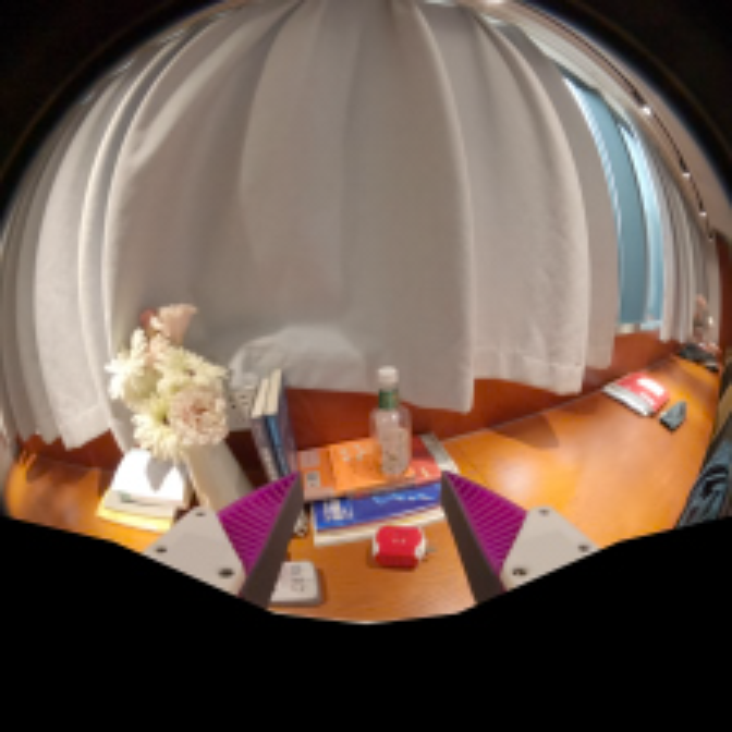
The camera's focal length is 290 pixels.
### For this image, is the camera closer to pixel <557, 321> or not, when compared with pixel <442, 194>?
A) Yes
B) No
B)

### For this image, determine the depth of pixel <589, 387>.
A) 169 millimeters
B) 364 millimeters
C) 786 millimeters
C)

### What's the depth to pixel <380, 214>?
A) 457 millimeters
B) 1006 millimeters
A)

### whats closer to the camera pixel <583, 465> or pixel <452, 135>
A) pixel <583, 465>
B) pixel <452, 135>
B)

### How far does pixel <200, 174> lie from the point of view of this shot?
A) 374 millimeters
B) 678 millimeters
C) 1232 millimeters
A)

